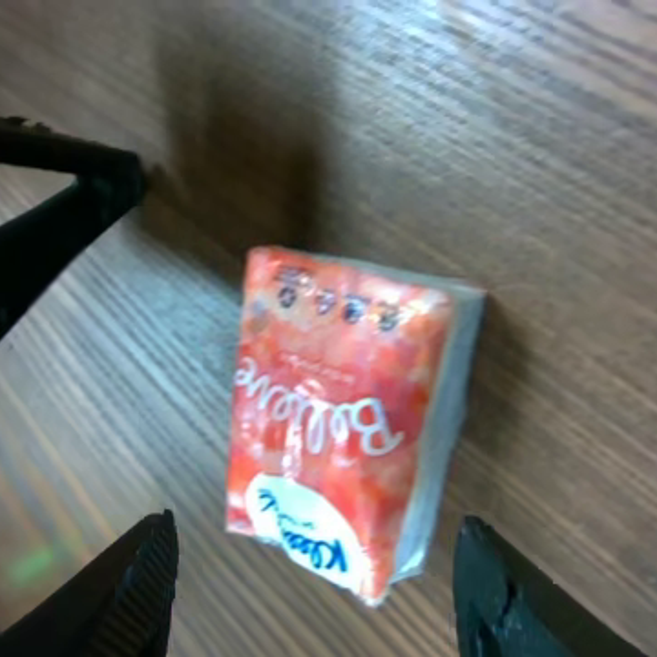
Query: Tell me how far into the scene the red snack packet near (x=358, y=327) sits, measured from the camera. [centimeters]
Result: Roughly 12.3 centimeters.
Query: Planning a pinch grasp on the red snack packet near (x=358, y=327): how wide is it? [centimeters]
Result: I'd say 5.2 centimeters.
